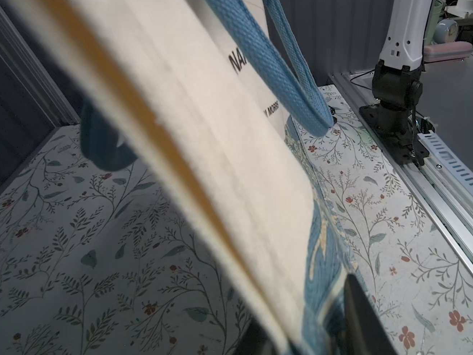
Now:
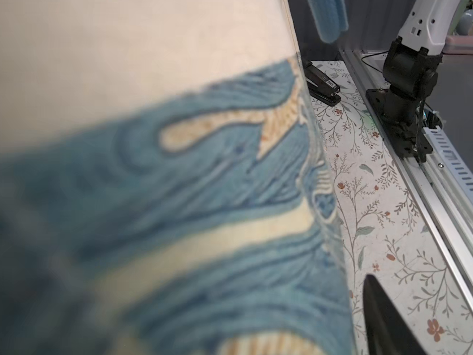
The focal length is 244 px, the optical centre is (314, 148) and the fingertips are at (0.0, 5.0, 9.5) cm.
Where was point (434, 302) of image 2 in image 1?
[453, 294]
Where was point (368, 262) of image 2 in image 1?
[385, 267]
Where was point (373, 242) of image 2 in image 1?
[386, 247]
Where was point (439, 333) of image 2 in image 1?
[461, 322]
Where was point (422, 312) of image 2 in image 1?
[442, 305]
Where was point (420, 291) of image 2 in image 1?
[438, 287]
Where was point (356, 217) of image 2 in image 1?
[368, 226]
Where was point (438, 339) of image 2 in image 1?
[461, 328]
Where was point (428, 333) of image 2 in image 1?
[451, 324]
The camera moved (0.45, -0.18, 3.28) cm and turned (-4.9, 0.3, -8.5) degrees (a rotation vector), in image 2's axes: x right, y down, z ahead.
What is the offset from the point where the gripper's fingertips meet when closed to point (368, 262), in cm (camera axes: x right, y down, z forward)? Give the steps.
Match in image 1: (385, 267)
Lens distortion: small, but non-square pixels can throw off triangulation
Depth ≈ 30.9 cm
Right of the camera ≈ 6.9 cm
Down from the camera ≈ 13.6 cm
Offset = (right, down, depth) − fingertips = (6.9, 13.6, 30.9) − (0.0, 5.0, 9.5) = (6.9, 8.6, 21.4) cm
Between the fingers? no
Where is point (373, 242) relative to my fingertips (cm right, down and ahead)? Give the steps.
Match in image 1: (386, 247)
Lens distortion: small
Without the rotation = (386, 247) rotated by (4.9, -0.3, 8.5) degrees = (369, 232)
Parallax in y = 232 − 242 = -10 px
Pixels from centre = 232 − 148 = 84 px
Depth = (focal length × move down − pixels from centre × move ahead) / parallax = (244 × (-0.18) − 84 × 3.28) / (-10) = (-43.92 − 275.52) / (-10) = -319.44 / (-10) = 31.9 cm
Right of the camera ≈ 7.7 cm
Down from the camera ≈ 11.5 cm
Offset = (right, down, depth) − fingertips = (7.7, 11.5, 31.9) − (0.0, 5.0, 9.5) = (7.7, 6.5, 22.4) cm
Between the fingers? no
